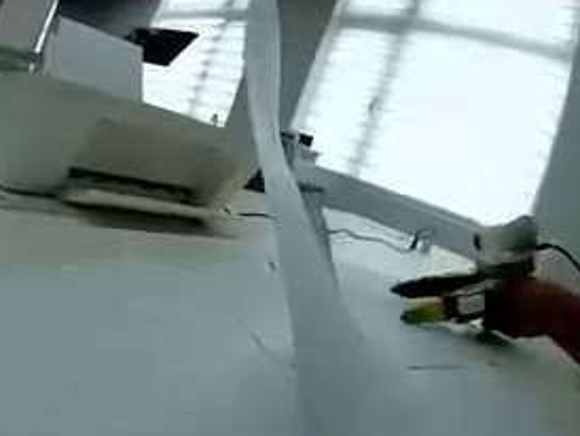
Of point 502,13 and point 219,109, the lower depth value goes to point 502,13.
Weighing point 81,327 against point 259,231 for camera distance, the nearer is point 81,327.
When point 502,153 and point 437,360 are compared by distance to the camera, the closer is point 437,360.
